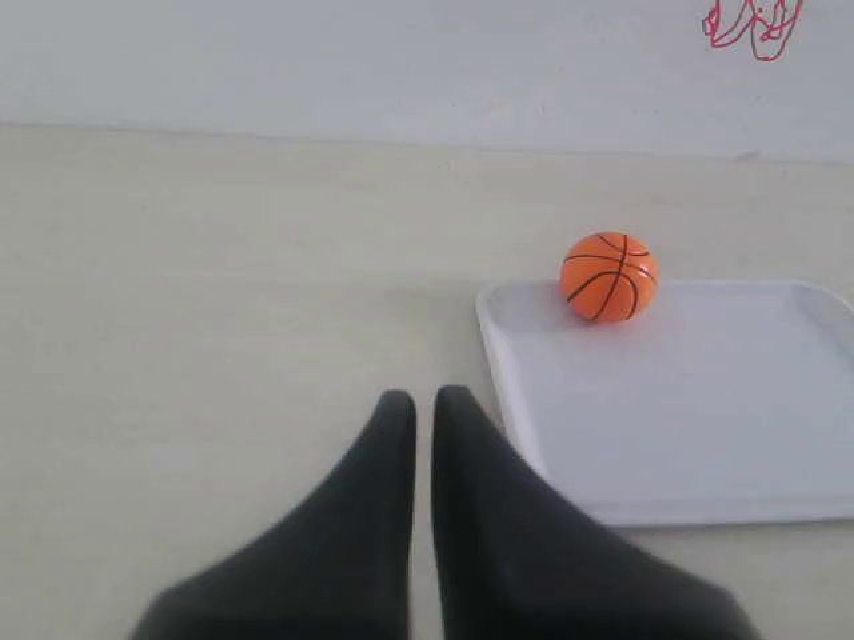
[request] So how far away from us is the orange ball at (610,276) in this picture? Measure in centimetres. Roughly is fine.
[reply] 41 cm.
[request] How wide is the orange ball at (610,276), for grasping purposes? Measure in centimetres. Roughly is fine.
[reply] 6 cm.
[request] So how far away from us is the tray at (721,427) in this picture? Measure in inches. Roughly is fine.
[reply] 15 in.
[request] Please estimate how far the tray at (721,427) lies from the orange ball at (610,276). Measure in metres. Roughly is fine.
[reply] 0.11 m.
